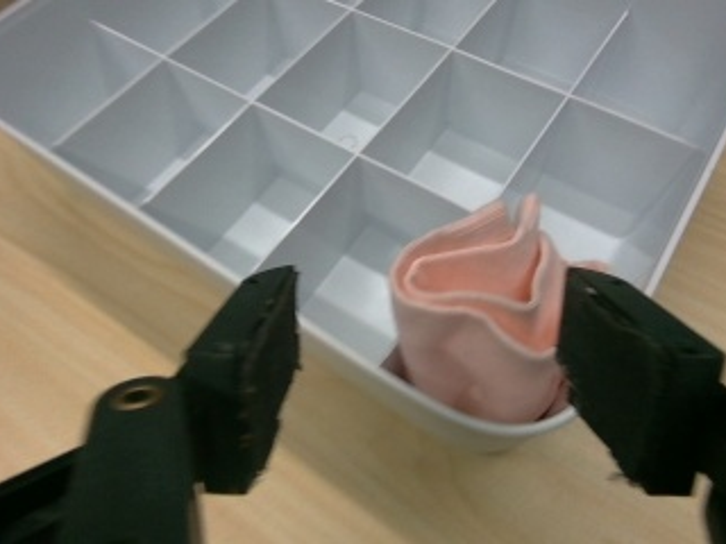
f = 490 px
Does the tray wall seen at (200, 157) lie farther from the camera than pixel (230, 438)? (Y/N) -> Y.
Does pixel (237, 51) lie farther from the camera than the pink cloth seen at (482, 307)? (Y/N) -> Y.
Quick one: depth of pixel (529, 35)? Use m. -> 0.277 meters.
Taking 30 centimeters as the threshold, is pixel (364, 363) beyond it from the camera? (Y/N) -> N.
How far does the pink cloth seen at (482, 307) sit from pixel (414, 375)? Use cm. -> 3.9 centimeters.
